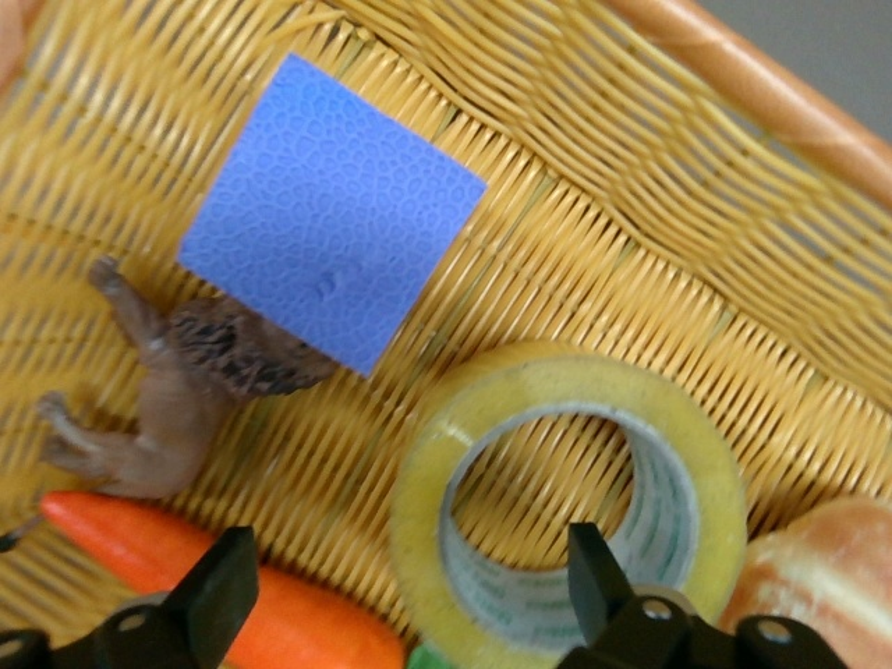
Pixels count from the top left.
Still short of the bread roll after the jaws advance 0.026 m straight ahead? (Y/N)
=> N
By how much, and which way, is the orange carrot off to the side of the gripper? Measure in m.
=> left 0.038
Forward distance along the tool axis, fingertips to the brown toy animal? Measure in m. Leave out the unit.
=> 0.016
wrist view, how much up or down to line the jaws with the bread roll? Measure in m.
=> down 0.022
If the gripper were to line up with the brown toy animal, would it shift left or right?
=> left
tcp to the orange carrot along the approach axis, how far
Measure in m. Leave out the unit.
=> 0.019
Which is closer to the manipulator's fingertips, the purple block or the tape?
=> tape
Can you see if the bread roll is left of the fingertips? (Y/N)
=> N
